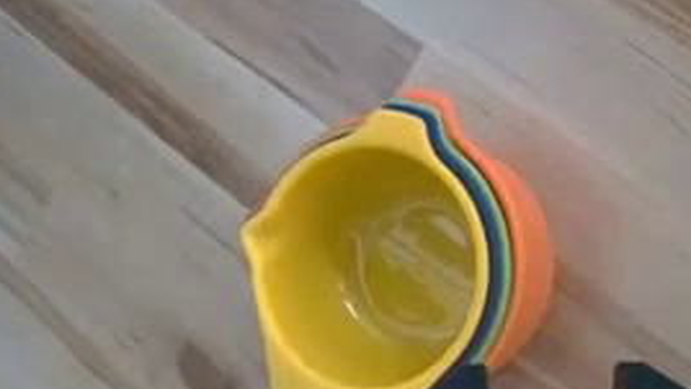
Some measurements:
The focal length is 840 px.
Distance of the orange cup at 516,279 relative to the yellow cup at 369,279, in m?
0.065 meters.
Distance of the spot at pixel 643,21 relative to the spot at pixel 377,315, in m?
0.126 meters.
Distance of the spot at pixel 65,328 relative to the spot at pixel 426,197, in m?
0.191 meters.
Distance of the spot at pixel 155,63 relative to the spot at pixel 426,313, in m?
0.163 meters.
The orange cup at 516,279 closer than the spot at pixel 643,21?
Yes.
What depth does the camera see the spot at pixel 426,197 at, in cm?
25.7 centimeters.
